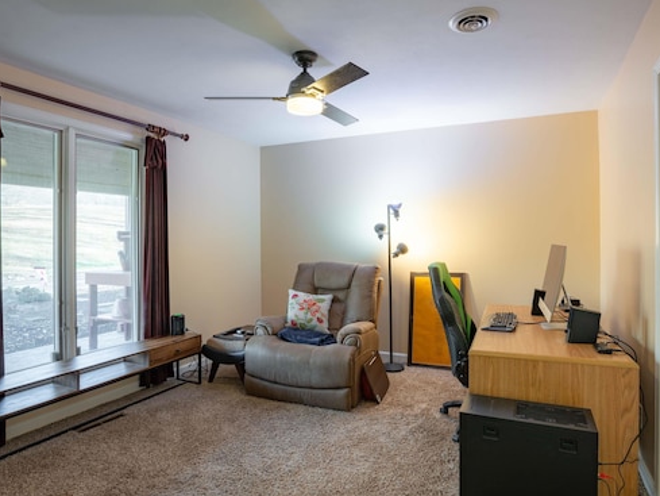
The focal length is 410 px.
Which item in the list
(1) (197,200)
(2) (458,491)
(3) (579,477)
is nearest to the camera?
(3) (579,477)

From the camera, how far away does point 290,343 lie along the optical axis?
3.40 meters

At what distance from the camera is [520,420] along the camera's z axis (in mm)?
1707

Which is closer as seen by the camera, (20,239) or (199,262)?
(20,239)

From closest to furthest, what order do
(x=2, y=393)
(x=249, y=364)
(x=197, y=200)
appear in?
1. (x=2, y=393)
2. (x=249, y=364)
3. (x=197, y=200)

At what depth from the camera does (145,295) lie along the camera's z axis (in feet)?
11.9

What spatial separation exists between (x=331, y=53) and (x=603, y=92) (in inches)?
87.2

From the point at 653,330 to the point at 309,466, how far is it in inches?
75.2

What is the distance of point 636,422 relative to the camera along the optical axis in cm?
179

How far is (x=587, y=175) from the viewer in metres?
3.56

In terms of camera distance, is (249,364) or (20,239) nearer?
(20,239)

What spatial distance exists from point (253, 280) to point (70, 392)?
2.39m

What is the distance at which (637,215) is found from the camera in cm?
217

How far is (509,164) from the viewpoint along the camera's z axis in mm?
3853

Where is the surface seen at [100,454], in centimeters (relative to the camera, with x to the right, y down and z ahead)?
(-137, 123, 259)

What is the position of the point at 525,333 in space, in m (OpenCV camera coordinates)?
(1.17, 0.51, 2.41)

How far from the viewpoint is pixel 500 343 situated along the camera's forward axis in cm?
217

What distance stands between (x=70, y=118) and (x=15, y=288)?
127cm

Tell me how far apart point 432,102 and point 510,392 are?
2.36 meters

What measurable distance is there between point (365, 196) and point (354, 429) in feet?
8.08

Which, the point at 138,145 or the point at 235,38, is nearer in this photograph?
the point at 235,38

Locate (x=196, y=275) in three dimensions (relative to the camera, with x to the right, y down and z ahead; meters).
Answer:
(-1.32, 0.26, 4.19)

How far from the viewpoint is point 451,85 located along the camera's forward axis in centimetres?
298
